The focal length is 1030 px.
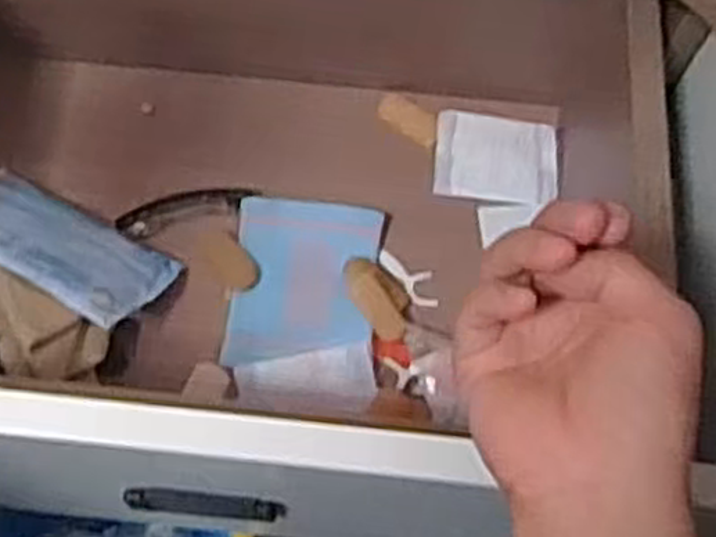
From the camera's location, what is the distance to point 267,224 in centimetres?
66.4

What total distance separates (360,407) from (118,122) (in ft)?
0.844

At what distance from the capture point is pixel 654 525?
0.321 metres

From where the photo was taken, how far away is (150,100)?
0.703 m

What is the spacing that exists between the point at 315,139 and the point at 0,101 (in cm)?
21.7

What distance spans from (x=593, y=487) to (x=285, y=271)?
13.91 inches

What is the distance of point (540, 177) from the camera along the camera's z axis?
0.703 metres

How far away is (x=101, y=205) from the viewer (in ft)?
2.144

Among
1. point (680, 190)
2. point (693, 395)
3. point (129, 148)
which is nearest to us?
point (693, 395)

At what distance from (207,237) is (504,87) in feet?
0.736

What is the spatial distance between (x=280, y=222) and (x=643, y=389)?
370 mm

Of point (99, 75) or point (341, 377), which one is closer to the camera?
point (341, 377)

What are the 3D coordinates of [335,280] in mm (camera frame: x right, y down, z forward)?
(-15, 7, 650)

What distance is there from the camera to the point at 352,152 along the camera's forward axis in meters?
0.704

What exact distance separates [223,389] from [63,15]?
26.0cm

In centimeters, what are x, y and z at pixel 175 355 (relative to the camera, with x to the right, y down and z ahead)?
(-11.3, 5.3, 62.8)

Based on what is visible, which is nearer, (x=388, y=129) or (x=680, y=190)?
(x=680, y=190)

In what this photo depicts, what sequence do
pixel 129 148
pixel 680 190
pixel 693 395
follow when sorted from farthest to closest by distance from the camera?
pixel 129 148
pixel 680 190
pixel 693 395

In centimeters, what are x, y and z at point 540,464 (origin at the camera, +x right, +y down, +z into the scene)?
(5.7, 6.2, 33.4)

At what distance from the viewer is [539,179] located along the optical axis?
0.702 meters

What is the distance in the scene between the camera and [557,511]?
32.8 cm

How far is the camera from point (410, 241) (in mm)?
680

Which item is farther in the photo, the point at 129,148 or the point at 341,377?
the point at 129,148
